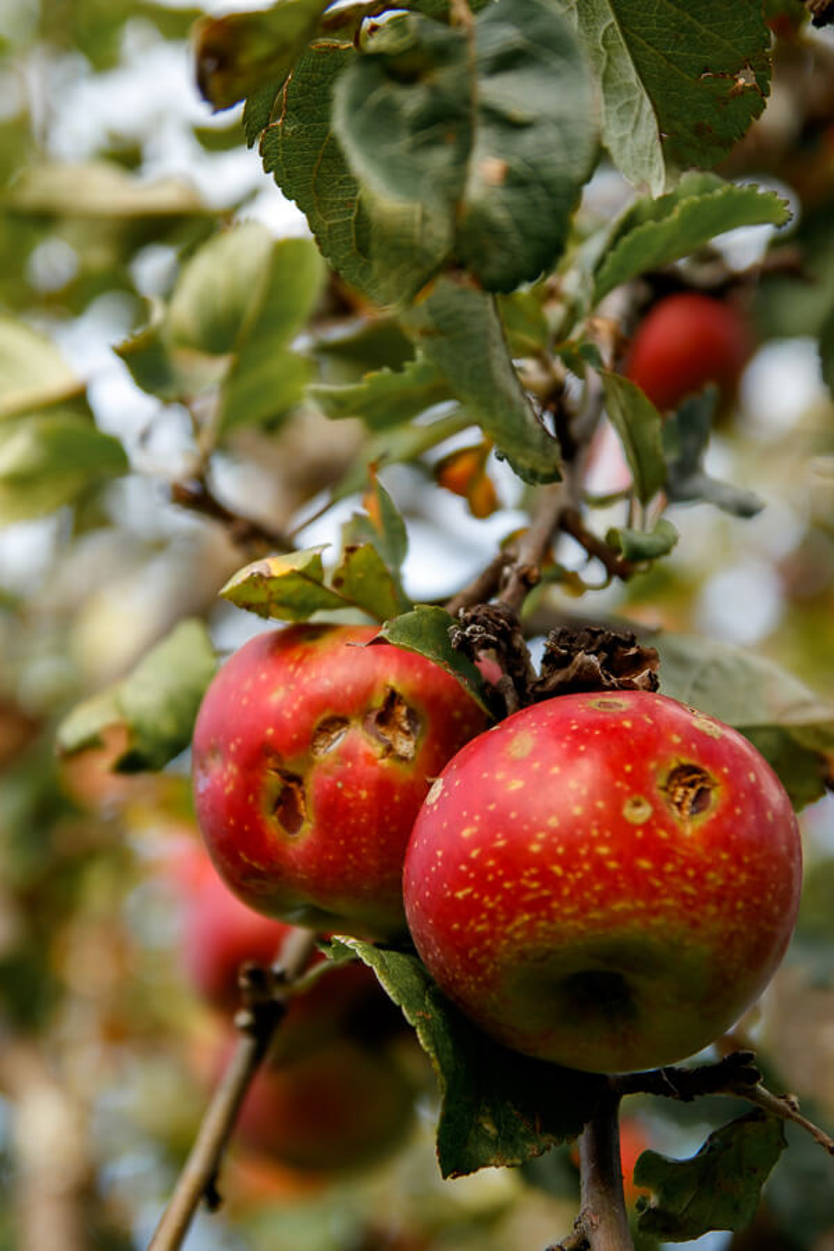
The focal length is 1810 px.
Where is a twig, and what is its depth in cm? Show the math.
Position in the image: (533, 546)
Opposite edges: (508, 606), (559, 483)
Apparent size = √((559 - 508)² + (606 - 483)²) = 133 px
Physical size ≈ 2.8 cm
Depth = focal length · physical size / apparent size = 1810 · 2.8 / 133 = 38.1 cm
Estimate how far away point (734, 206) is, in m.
0.373
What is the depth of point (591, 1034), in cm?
30.8
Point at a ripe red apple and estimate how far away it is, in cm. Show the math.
Position in the image: (603, 880)
Opposite edges: (409, 916), (798, 841)
Apparent size = √((798 - 409)² + (916 - 841)²) = 396 px
Physical size ≈ 6.6 cm
Depth = focal length · physical size / apparent size = 1810 · 6.6 / 396 = 30.2 cm
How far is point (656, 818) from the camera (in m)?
0.297
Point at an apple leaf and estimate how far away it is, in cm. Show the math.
Position in the image: (483, 1077)
Opposite edges: (349, 938), (549, 1147)
Apparent size = √((549 - 349)² + (1147 - 938)²) = 289 px
Physical size ≈ 5.0 cm
Depth = focal length · physical size / apparent size = 1810 · 5.0 / 289 = 31.3 cm
